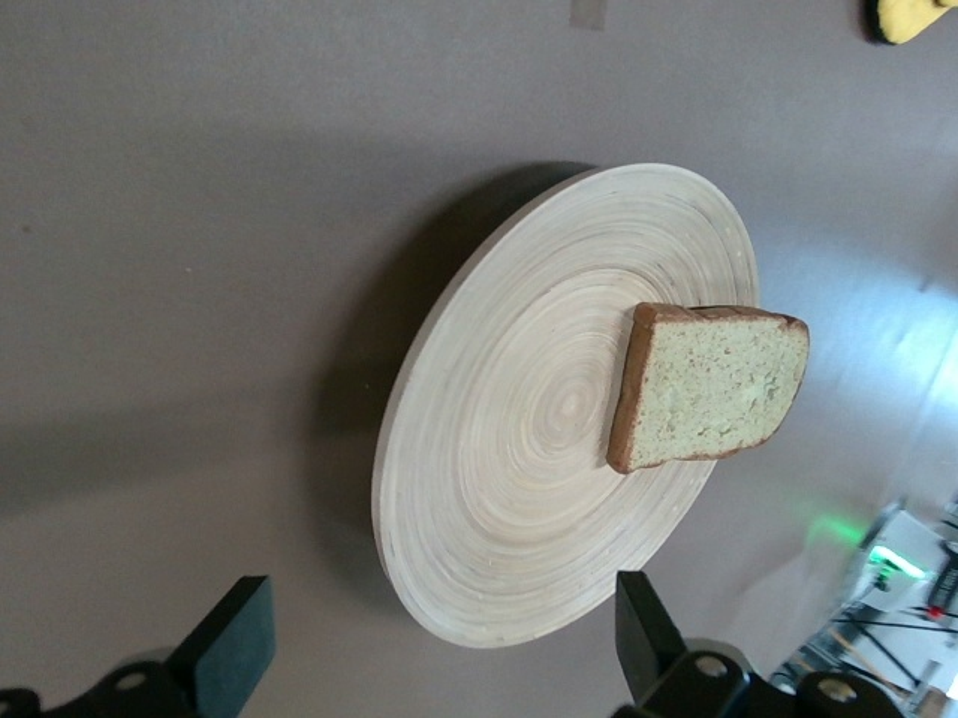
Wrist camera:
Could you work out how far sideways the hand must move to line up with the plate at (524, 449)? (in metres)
0.034 right

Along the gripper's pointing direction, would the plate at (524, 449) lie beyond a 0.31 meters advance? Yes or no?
no

